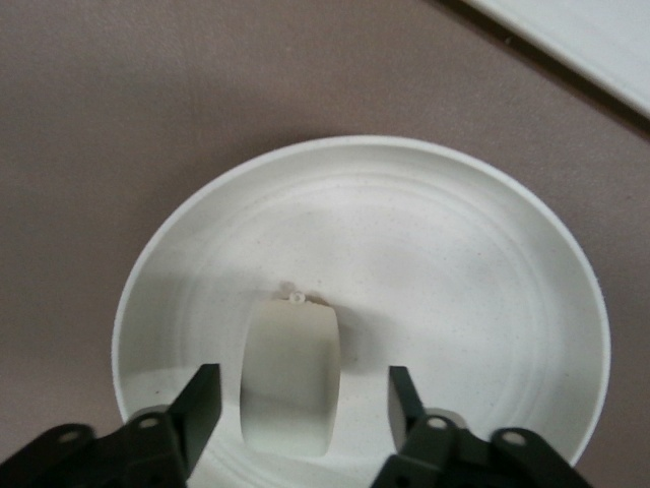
Q: Give the lateral move that would center the gripper on the plate at x=452, y=279.
A: 62 mm to the right.
